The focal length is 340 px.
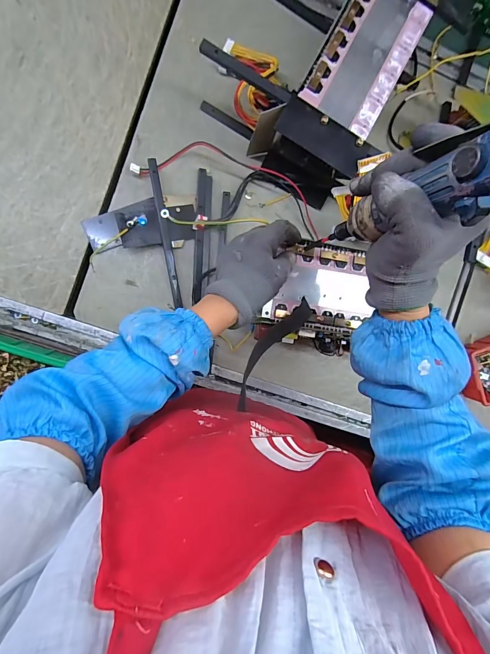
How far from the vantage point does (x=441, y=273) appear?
0.616 meters

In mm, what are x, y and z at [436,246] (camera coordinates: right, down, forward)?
(134, -56, 237)

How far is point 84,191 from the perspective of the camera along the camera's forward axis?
0.515m

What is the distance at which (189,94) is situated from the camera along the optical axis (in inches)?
20.89

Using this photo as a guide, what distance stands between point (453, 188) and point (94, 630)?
287mm

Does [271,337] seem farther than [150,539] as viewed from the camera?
Yes

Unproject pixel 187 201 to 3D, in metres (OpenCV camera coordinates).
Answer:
(-0.092, -0.200, 0.541)

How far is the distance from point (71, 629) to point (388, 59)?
0.629m

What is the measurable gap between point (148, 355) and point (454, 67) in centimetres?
72.8

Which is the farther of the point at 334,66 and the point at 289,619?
the point at 334,66

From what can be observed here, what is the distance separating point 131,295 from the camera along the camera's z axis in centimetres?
53.3

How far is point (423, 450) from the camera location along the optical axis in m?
0.278

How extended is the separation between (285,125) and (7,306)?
0.470 metres

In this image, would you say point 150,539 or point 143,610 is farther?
point 150,539

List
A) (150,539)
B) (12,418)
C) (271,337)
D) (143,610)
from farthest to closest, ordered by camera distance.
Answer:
1. (271,337)
2. (12,418)
3. (150,539)
4. (143,610)

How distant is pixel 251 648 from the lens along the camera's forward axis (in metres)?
0.133

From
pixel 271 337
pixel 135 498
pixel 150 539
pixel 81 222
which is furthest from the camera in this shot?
pixel 81 222

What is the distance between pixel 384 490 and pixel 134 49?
67.9cm

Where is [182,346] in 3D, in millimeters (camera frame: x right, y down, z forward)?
(-58, 18, 314)

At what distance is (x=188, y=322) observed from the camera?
334mm

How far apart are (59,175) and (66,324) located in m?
0.224

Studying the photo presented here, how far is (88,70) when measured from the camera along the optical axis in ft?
1.688

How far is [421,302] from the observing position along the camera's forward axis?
0.280m
